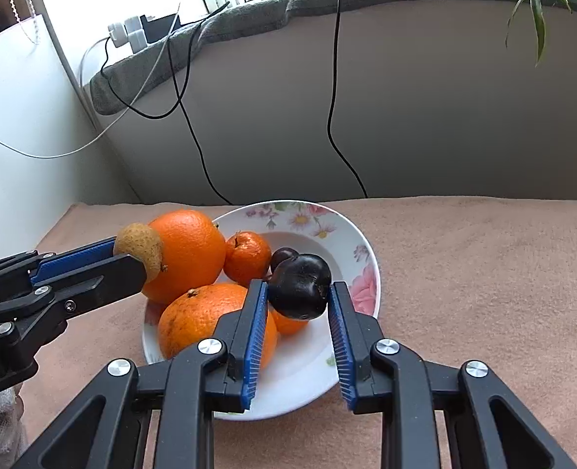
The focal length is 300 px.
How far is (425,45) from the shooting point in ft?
0.86

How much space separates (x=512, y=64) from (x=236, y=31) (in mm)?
343

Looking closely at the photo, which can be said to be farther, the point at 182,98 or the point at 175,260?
the point at 182,98

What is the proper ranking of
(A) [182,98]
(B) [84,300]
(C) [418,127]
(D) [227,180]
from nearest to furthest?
(B) [84,300]
(C) [418,127]
(A) [182,98]
(D) [227,180]

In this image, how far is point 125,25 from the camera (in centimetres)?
36.3

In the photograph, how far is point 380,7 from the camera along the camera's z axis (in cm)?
24.5

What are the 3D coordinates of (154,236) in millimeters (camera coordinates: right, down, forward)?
(-65, 2, 136)

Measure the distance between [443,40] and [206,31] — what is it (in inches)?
11.37

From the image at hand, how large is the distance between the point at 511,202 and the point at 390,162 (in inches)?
7.74

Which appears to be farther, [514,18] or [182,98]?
[182,98]

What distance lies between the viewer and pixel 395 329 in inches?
7.21

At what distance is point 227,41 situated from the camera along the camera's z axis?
1.052ft

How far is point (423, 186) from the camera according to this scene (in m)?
0.40

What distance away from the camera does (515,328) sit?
5.88 inches

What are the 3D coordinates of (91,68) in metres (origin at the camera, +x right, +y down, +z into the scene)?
(-0.406, -0.329, 0.442)

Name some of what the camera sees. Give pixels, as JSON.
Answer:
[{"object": "dark fruit", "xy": [283, 256]}]

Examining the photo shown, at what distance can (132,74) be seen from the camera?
38.8 centimetres

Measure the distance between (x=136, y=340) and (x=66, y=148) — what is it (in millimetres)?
453
